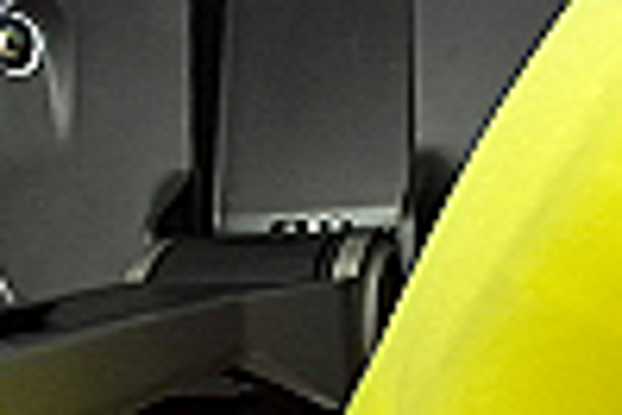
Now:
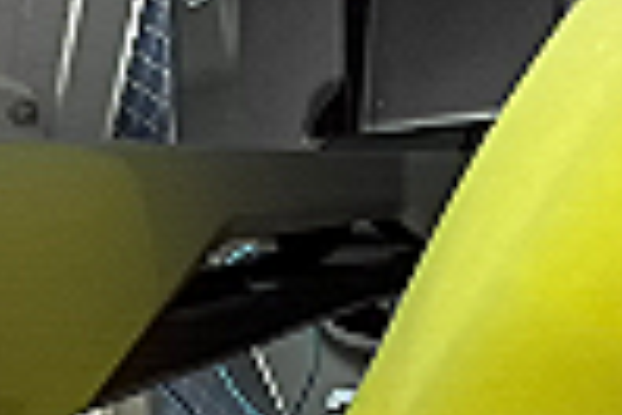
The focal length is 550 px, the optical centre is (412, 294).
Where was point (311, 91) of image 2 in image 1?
[153, 186]
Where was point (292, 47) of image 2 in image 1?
[133, 134]
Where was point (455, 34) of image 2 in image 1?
[312, 132]
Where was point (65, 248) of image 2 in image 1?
out of view
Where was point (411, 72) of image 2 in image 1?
[267, 167]
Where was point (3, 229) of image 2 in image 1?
out of view
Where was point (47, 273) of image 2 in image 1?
out of view
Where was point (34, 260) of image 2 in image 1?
out of view
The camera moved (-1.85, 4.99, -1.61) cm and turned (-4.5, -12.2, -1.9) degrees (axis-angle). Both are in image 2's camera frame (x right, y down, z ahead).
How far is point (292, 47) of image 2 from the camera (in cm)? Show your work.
Same point in image 1: (133, 134)
Lens distortion: small
With the camera's turn undone = (133, 134) rotated by (4.5, 12.2, 1.9) degrees = (268, 94)
Parallax in y = 94 - 47 = 47 px
Pixels from centre = 94 - 294 = -200 px
Depth = (focal length × move down - pixels from centre × move ahead) / parallax = (550 × 4.99 - (-200) × (-1.61)) / 47 = (2744.5 - 322) / 47 = 2422.5 / 47 = 51.5 cm
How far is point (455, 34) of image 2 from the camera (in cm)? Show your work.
Same point in image 1: (312, 132)
Lens distortion: small
With the camera's turn undone = (312, 132) rotated by (4.5, 12.2, 1.9) degrees = (435, 85)
Parallax in y = 85 - 34 = 51 px
Pixels from centre = 85 - 294 = -209 px
Depth = (focal length × move down - pixels from centre × move ahead) / parallax = (550 × 4.99 - (-209) × (-1.61)) / 51 = (2744.5 - 336.49) / 51 = 2408.01 / 51 = 47.2 cm
